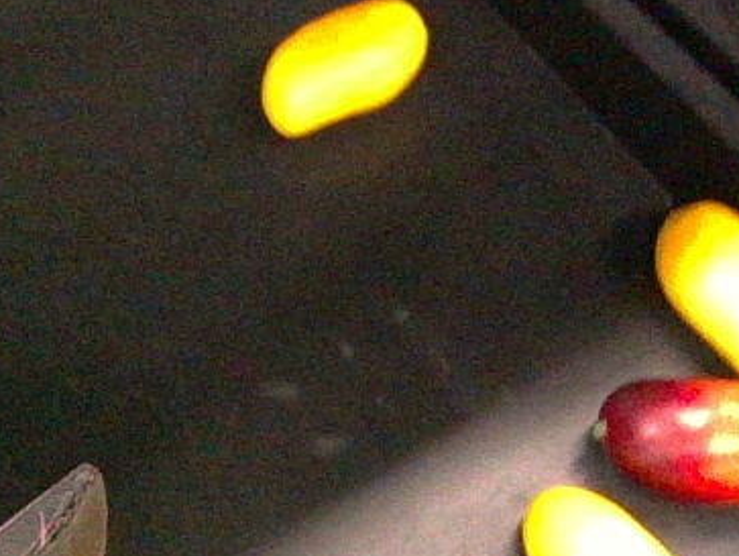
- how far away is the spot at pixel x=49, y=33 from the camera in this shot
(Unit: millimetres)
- 620 mm
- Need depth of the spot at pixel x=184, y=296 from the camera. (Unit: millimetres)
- 502 mm
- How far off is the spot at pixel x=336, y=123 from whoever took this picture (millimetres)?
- 568 mm
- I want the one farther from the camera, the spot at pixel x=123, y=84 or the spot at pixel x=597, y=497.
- the spot at pixel x=123, y=84
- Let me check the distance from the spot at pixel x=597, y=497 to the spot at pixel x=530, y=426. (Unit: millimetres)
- 70 mm
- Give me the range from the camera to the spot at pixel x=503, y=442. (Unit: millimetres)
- 446 mm
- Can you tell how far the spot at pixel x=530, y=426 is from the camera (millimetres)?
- 451 mm
